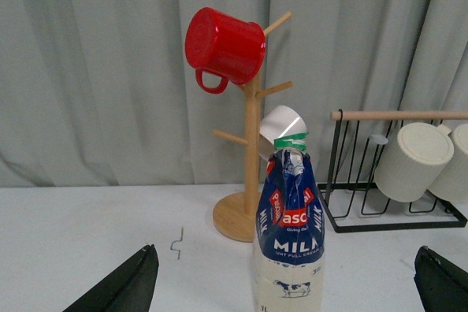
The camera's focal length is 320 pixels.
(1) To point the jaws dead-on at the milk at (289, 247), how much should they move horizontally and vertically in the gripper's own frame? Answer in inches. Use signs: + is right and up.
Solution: 1.0, -4.7
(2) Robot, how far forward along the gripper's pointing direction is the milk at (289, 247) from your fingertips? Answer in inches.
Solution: 5.3
